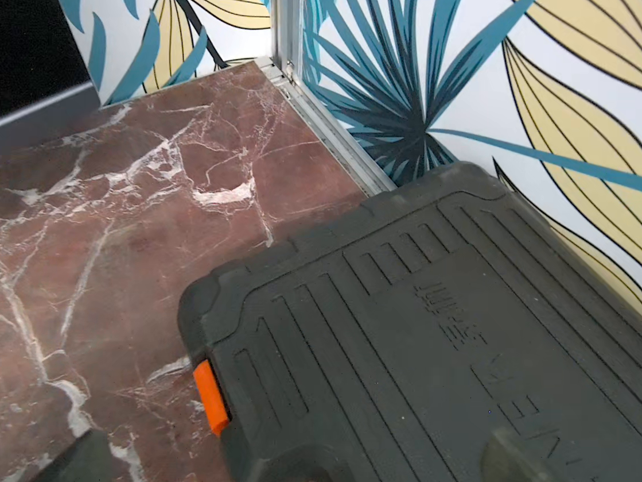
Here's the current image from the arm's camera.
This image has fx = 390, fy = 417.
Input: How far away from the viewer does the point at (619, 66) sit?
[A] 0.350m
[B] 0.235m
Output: [B]
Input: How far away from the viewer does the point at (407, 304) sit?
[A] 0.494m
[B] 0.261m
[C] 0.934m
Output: [B]
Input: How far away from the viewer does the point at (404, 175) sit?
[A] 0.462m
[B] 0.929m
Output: [A]
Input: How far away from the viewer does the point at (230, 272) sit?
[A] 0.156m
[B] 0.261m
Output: [B]
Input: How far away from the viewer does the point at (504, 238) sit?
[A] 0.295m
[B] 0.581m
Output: [A]
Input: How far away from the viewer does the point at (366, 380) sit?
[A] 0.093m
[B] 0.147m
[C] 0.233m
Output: [C]
